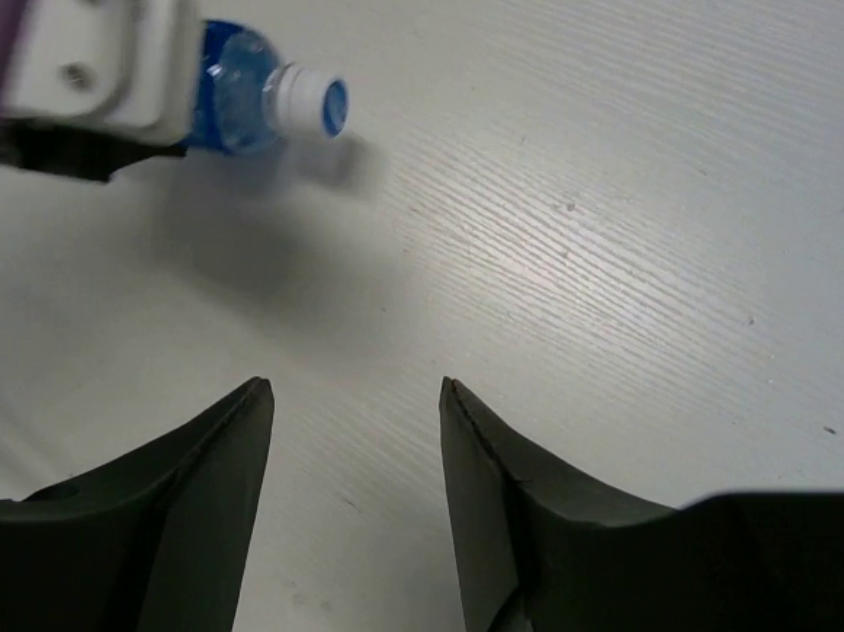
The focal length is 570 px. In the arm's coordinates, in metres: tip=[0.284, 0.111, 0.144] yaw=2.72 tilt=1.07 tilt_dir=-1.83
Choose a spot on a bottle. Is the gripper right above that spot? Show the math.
Bottle: pixel (257, 100)
Where the gripper would land: (444, 403)
Gap right in the image ≈ -0.071 m
Gap up in the image ≈ 0.132 m
Image right, in the arm's axes = (cos(yaw), sin(yaw)) = (cos(2.72), sin(2.72)) = (-0.912, 0.409)
Image up, in the arm's axes = (-sin(yaw), cos(yaw)) = (-0.409, -0.912)
Move = gap right * image right + gap up * image up = -0.071 * (-0.912, 0.409) + 0.132 * (-0.409, -0.912) = (0.011, -0.149) m
New position = tip + move = (0.284, 0.111) + (0.011, -0.149) = (0.295, -0.038) m
Distance to move = sqrt(0.011^2 + (-0.149)^2) = 0.149 m
Lined up (within 0.02 m)? 0.149 >= 0.02, so no
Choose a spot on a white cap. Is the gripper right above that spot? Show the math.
White cap: pixel (310, 102)
Where the gripper would land: (444, 403)
Gap right in the image ≈ -0.047 m
Gap up in the image ≈ 0.129 m
Image right, in the arm's axes = (cos(yaw), sin(yaw)) = (cos(2.72), sin(2.72)) = (-0.912, 0.409)
Image up, in the arm's axes = (-sin(yaw), cos(yaw)) = (-0.409, -0.912)
Move = gap right * image right + gap up * image up = -0.047 * (-0.912, 0.409) + 0.129 * (-0.409, -0.912) = (-0.010, -0.137) m
New position = tip + move = (0.284, 0.111) + (-0.010, -0.137) = (0.274, -0.026) m
Distance to move = sqrt((-0.010)^2 + (-0.137)^2) = 0.137 m
Lined up (within 0.02 m)? 0.137 >= 0.02, so no
